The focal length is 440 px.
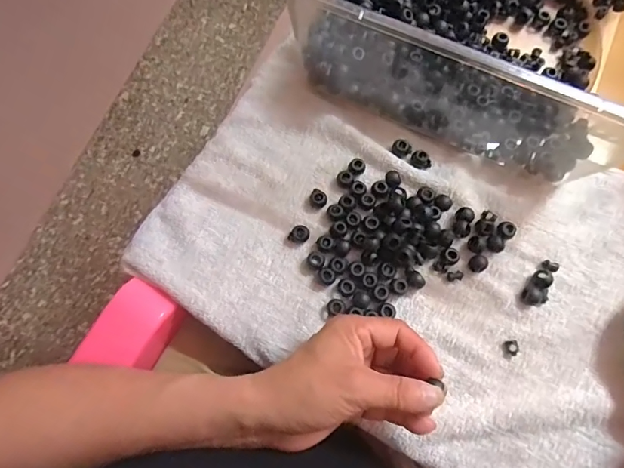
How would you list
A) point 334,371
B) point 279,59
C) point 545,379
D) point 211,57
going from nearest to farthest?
point 334,371 → point 545,379 → point 279,59 → point 211,57

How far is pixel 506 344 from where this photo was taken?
0.37 meters

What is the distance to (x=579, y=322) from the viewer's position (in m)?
0.37

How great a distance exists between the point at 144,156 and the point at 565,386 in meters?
0.86

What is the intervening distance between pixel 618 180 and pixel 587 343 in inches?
6.02

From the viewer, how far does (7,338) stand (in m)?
0.82

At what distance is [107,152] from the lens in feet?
3.06

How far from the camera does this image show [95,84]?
105.1 centimetres

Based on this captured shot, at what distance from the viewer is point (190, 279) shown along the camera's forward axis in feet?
1.22

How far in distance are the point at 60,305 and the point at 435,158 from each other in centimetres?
77.7

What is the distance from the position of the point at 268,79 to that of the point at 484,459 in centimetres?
37.9

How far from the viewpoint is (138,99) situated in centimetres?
98.2

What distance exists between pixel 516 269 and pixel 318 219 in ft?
0.58

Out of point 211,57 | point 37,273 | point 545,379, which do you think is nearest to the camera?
point 545,379

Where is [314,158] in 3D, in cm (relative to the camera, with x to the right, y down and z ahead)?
(0.2, -7.0, 40.7)

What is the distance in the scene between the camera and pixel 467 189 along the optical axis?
40.0cm

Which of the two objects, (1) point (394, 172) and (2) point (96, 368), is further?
(1) point (394, 172)

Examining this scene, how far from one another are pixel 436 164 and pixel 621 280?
18.5 centimetres

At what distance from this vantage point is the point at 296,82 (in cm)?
42.1

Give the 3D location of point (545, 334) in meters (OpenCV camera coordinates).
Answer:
(0.195, 0.084, 0.370)

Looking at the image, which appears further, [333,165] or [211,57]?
[211,57]

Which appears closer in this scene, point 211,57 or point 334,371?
point 334,371

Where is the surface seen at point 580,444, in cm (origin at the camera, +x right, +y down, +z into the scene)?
(21.3, 16.7, 35.2)
